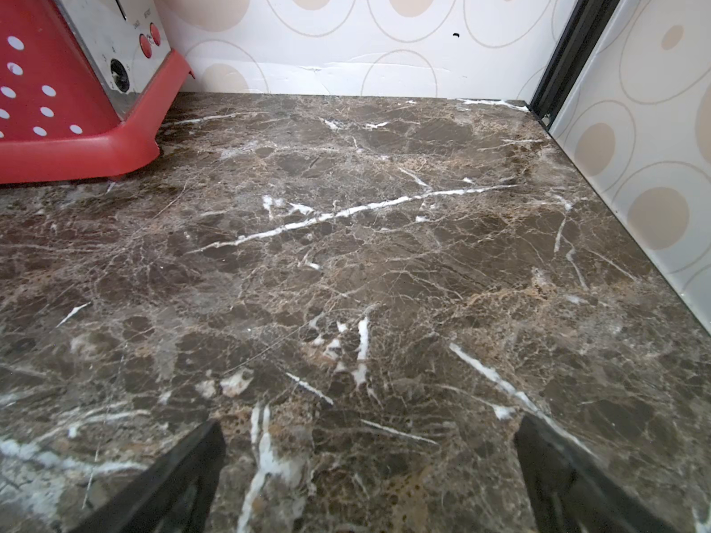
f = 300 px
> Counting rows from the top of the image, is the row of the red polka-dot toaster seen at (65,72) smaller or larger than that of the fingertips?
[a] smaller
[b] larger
a
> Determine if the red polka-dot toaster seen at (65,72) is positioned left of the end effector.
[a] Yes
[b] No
a
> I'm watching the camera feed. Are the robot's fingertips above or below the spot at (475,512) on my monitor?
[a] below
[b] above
b
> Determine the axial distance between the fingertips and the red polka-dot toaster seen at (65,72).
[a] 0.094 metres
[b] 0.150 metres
b
